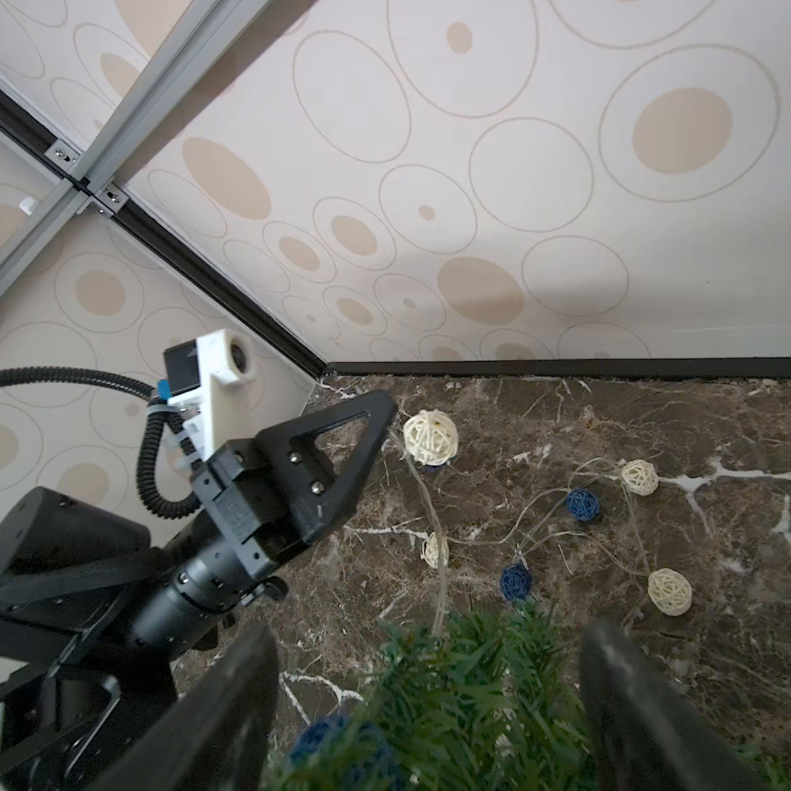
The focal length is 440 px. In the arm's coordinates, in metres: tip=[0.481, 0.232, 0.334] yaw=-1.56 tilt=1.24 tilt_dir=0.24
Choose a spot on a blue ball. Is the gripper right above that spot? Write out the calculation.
Blue ball: at (581, 501)
Going straight down, the gripper lands at: (689, 752)
Error right in the image ~ -0.031 m
Error up in the image ~ 0.177 m
Image right, in the arm's axes = (cos(yaw), sin(yaw)) = (cos(-1.56), sin(-1.56)) = (0.011, -1.000)
Image up, in the arm's axes = (-sin(yaw), cos(yaw)) = (1.000, 0.011)
Move = error right * image right + error up * image up = -0.031 * (0.011, -1.000) + 0.177 * (1.000, 0.011) = (0.177, 0.033) m
New position = tip + move = (0.481, 0.232) + (0.177, 0.033) = (0.658, 0.265) m
Length of the move = sqrt(0.177**2 + 0.033**2) = 0.180 m
Lined up (within 0.02 m)? 0.180 >= 0.02, so no
